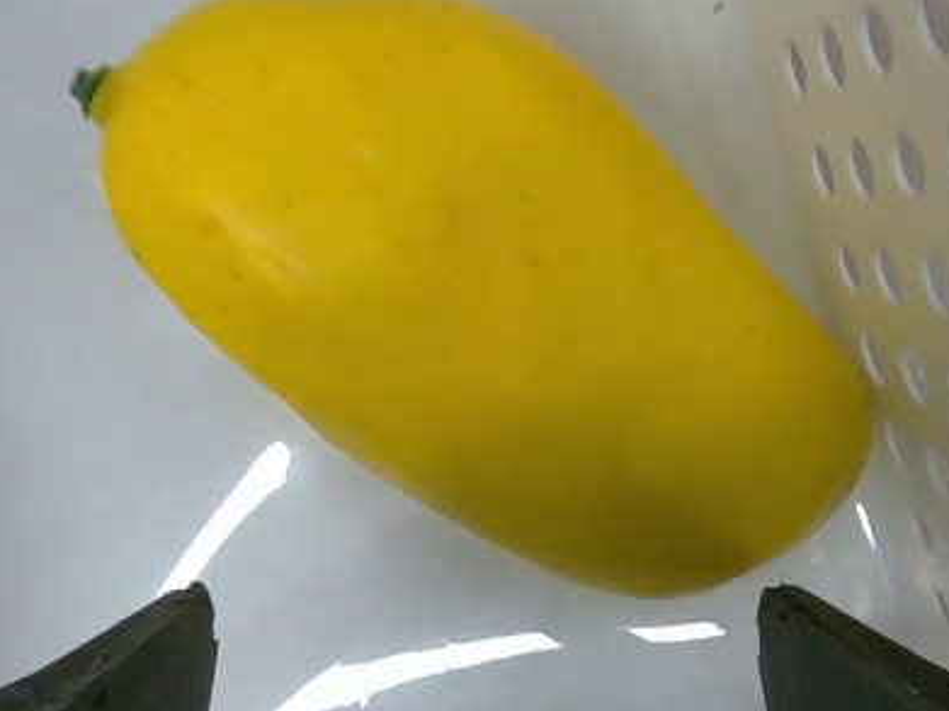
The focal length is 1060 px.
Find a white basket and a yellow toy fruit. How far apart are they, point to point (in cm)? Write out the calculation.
White basket: pixel (933, 175), depth ≈ 11.9 cm
Yellow toy fruit: pixel (484, 272), depth ≈ 12.9 cm
Offset across the image ≈ 5.2 cm
Depth offset = 12.9 − 11.9 = 1.0 cm
Straight-line distance = √(offset across the image² + depth offset²) = √(5.2² + 1.0²) = 5.3 cm
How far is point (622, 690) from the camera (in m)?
0.20
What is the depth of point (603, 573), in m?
0.15
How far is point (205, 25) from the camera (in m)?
0.13
